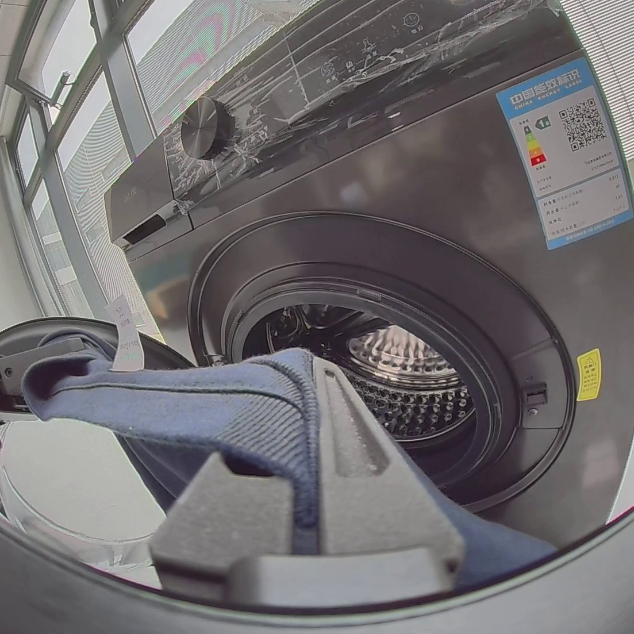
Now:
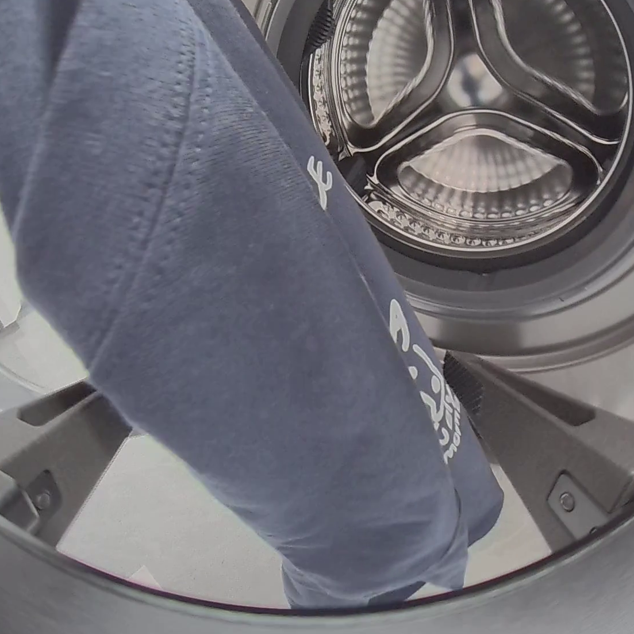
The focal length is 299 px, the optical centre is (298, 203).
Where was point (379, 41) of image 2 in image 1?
hidden
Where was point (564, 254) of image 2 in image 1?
[438, 459]
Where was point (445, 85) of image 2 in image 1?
hidden
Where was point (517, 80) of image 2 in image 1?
hidden
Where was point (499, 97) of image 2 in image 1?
hidden
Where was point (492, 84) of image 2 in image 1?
hidden
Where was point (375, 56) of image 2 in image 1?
hidden
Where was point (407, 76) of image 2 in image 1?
hidden
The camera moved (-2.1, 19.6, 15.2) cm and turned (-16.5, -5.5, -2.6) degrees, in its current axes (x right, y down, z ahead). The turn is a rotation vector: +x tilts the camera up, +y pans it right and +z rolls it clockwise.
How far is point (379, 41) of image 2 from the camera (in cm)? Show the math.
Match in image 1: hidden, so can't triangulate
Estimated depth ≈ 45.8 cm
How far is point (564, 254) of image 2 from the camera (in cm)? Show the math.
Match in image 1: (438, 459)
Lens distortion: too large to triangulate
Estimated depth ≈ 18.8 cm
